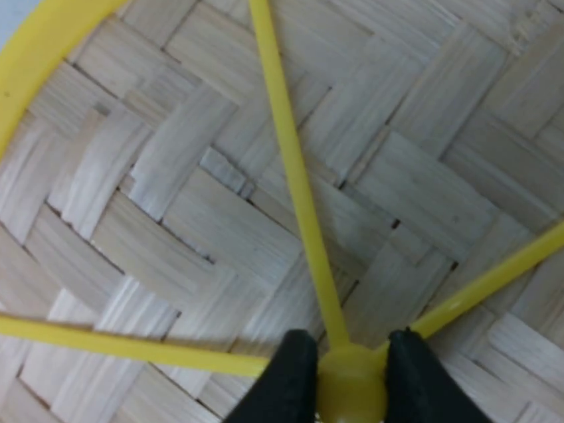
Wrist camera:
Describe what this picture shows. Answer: A close-up of a pale woven surface with thin yellow strips meeting at a rounded yellow piece, next to blurry dark gripper fingers at the bottom edge.
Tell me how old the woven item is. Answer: I can't tell its age from a photo.
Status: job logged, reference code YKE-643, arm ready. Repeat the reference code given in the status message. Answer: YKE-643
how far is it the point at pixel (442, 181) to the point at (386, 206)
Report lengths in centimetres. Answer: 1.4 cm
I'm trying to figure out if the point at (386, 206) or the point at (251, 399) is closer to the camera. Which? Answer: The point at (251, 399)
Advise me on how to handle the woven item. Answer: Hold it gently and avoid bending it, since the thin woven strips could crack or come loose.
